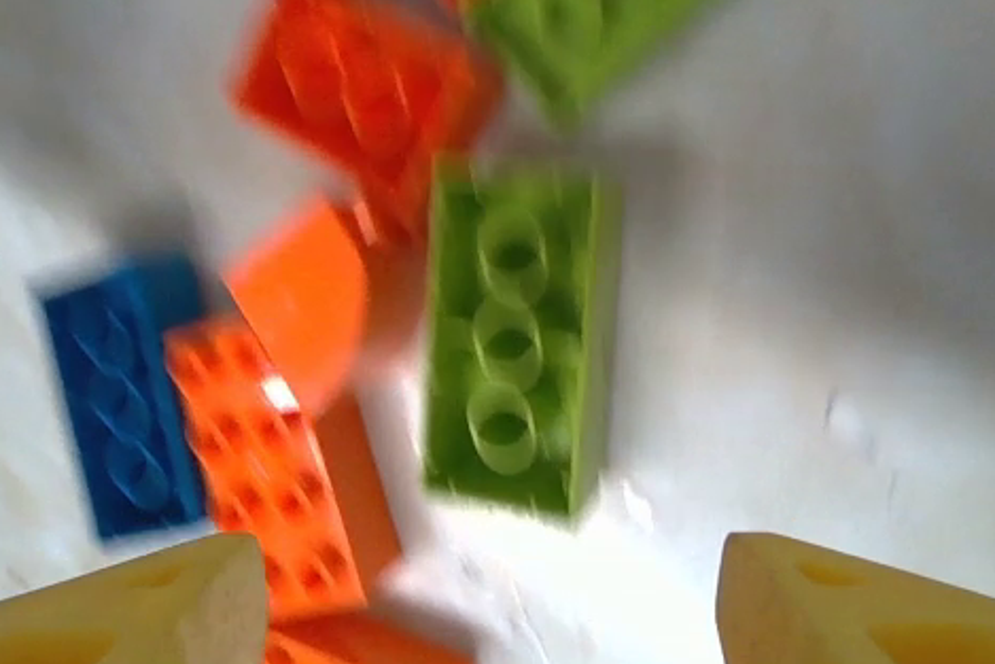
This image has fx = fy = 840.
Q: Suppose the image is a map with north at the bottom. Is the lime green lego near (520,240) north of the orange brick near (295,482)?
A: No.
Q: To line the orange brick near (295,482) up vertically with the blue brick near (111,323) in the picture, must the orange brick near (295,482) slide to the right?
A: No.
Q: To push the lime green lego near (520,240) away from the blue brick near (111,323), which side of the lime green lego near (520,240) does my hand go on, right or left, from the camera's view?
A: Left.
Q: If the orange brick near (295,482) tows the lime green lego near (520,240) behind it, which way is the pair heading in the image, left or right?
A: Left.
